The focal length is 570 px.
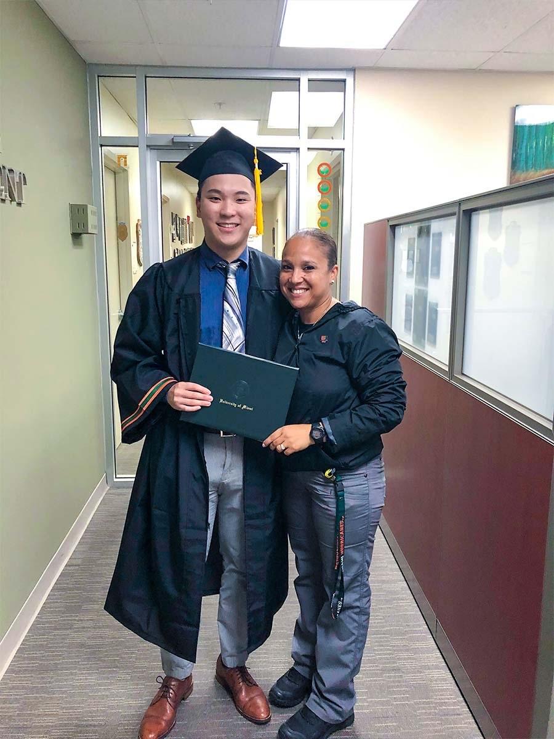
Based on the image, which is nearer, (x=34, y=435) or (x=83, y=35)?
(x=34, y=435)

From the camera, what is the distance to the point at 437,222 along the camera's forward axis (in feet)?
7.50

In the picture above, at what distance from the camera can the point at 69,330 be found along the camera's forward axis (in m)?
2.84

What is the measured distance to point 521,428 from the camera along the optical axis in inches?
58.4

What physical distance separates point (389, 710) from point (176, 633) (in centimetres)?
76

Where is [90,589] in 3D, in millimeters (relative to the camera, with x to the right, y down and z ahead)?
(-821, 967, 2494)

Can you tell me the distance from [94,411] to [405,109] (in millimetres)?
2563

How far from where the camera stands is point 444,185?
3.47 m

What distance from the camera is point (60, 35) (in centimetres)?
271

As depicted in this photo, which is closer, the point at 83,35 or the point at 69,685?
the point at 69,685

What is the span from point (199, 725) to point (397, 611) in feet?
3.15

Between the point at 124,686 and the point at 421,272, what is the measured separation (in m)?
1.99

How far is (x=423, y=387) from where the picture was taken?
2.36 metres

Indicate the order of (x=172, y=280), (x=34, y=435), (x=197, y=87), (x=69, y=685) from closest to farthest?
(x=172, y=280), (x=69, y=685), (x=34, y=435), (x=197, y=87)

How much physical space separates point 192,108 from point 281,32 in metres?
1.00

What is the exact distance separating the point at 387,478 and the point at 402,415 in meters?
1.59

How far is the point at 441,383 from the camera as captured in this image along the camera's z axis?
2133mm

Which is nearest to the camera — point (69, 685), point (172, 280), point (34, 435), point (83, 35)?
point (172, 280)

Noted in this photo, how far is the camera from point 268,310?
1.60 meters

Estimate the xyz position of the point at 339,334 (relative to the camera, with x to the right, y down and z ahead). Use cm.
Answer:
(16, -9, 148)

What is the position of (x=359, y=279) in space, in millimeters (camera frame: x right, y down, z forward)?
(510, -559, 3521)

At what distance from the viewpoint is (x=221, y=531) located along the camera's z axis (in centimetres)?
171

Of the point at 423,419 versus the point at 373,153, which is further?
the point at 373,153
